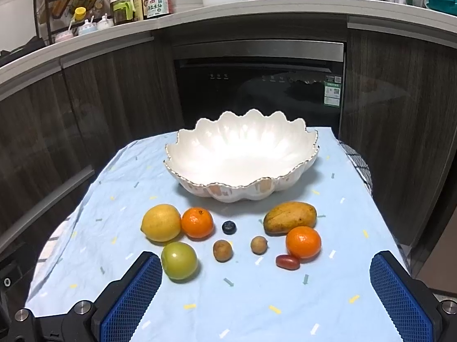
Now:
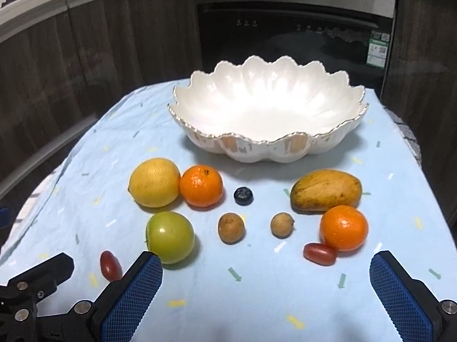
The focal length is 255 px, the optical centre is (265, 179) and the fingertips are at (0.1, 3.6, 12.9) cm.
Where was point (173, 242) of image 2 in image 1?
[183, 263]
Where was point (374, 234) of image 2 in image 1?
[328, 244]
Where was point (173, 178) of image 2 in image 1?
[176, 218]
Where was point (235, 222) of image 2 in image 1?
[225, 246]
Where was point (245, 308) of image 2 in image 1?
[238, 304]
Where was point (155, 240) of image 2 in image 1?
[170, 263]
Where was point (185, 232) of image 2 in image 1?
[191, 255]
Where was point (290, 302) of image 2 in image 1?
[270, 297]
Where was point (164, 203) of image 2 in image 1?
[171, 237]
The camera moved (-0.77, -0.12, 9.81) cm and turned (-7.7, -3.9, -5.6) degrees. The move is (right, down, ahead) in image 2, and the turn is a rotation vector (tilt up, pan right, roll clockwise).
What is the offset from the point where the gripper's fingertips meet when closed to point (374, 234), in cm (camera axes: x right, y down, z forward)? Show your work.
Match in image 1: (328, 244)
Lens distortion: too large to triangulate
Estimated depth ~ 23.9 cm
Right of the camera ~ 11.2 cm
Down from the camera ~ 5.6 cm
Offset = (right, down, depth) - fingertips = (11.2, 5.6, 23.9) - (0.1, 3.6, 12.9) = (11.1, 2.0, 11.0) cm
Between the fingers? no
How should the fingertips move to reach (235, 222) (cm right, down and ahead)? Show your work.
Match in image 1: (225, 246)
Lens distortion: too large to triangulate
Estimated depth ~ 23.4 cm
Right of the camera = (x - centre x) * depth / focal length = (235 - 265) * 23.4 / 255 = -2.8 cm
Down from the camera = (y - centre y) * depth / focal length = (222 - 179) * 23.4 / 255 = 3.9 cm
Offset = (right, down, depth) - fingertips = (-2.8, 3.9, 23.4) - (0.1, 3.6, 12.9) = (-2.9, 0.3, 10.5) cm
Between the fingers? no
